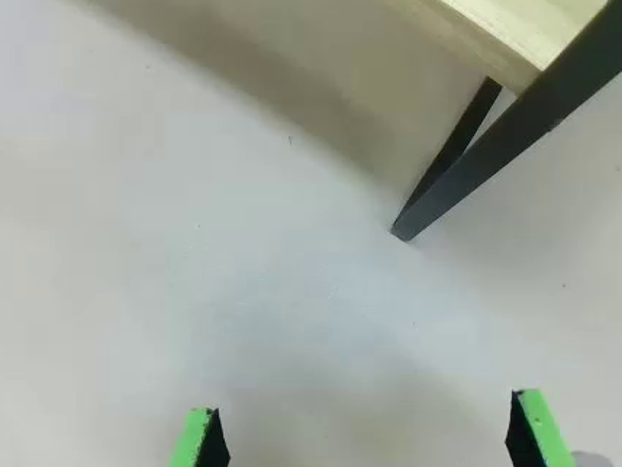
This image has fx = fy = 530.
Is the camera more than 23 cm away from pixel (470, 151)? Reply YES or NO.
NO
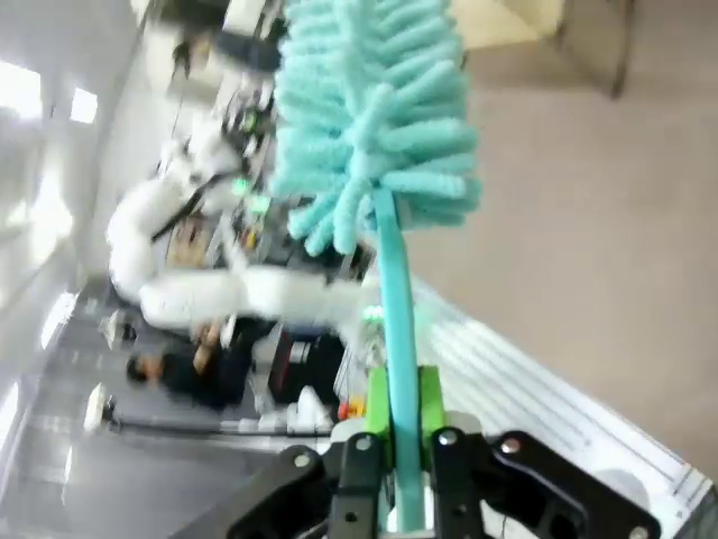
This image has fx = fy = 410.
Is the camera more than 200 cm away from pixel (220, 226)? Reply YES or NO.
YES
